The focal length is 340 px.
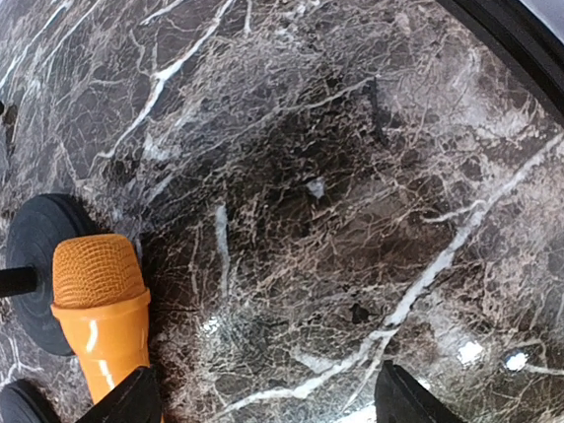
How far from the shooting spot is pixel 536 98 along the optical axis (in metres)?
0.111

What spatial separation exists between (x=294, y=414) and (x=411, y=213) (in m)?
0.106

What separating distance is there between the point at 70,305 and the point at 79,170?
10.0cm

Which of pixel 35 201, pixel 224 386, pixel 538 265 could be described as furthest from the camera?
pixel 35 201

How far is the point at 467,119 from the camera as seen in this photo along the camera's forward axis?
0.121m

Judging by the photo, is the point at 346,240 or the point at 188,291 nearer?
the point at 346,240

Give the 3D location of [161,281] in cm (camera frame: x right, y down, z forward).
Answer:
(-6.2, 3.6, 16.3)

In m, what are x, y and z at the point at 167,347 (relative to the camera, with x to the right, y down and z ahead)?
(-0.060, 0.072, 0.162)

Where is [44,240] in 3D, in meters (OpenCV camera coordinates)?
(-0.143, 0.017, 0.168)

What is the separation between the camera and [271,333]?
5.69 inches

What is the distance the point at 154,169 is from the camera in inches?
6.49

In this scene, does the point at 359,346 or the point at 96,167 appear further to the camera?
the point at 96,167

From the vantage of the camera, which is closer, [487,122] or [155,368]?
[487,122]

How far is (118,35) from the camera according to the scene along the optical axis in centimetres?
17.7

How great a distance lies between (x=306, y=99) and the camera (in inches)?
5.57

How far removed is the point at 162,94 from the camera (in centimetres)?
16.5

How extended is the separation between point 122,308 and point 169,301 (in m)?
0.038

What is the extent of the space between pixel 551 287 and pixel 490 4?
13.7cm

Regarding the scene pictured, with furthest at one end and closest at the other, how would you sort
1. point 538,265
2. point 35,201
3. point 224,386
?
point 35,201 > point 224,386 > point 538,265

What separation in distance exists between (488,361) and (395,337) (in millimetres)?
44

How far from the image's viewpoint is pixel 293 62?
0.143 metres

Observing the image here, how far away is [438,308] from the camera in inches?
4.86

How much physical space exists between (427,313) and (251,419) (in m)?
0.099
